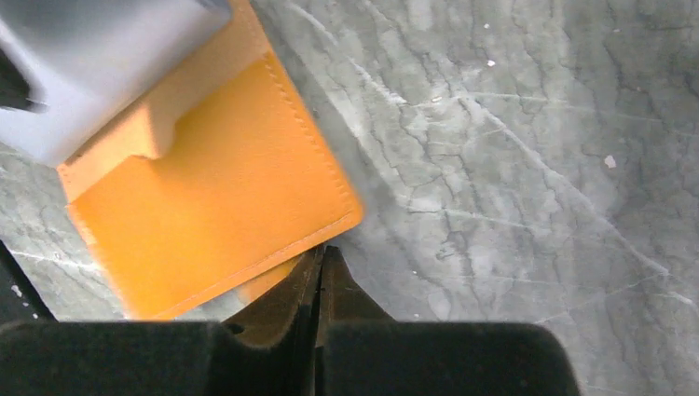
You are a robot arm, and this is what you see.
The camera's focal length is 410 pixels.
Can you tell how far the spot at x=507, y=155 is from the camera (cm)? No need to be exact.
13 centimeters
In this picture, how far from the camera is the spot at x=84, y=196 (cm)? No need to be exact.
15 centimeters
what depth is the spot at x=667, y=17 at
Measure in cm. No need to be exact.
11 centimeters
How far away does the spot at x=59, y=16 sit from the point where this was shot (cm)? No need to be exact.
12 centimeters
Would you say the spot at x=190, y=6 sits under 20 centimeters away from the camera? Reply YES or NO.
YES
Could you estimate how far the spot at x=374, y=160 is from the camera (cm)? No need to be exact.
14 centimeters
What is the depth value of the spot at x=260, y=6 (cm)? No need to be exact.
12 centimeters
